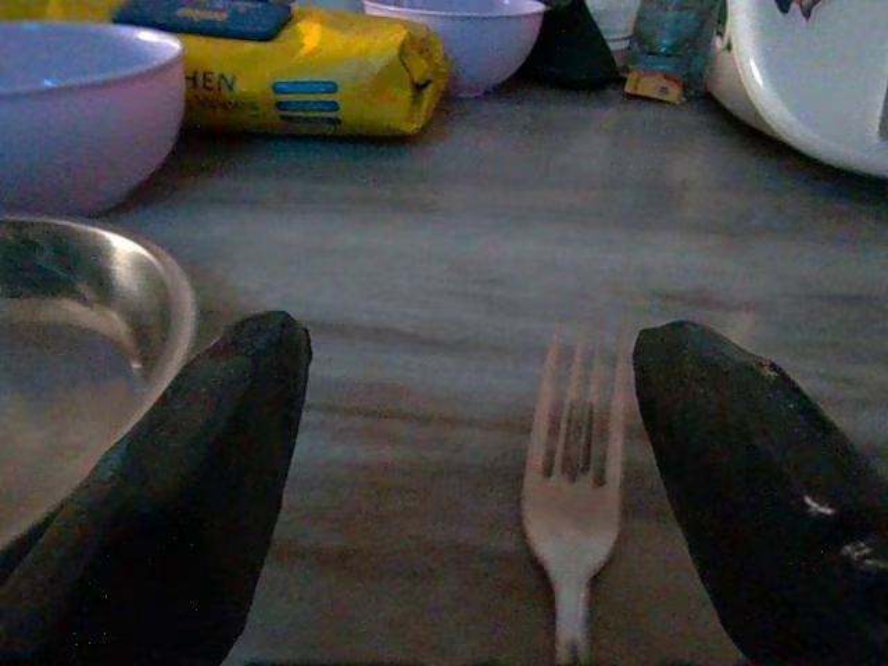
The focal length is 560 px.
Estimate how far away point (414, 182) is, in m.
0.29
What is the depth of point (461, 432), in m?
0.15
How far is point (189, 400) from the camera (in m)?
0.07
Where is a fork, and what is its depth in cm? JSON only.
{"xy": [572, 471], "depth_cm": 13.7}
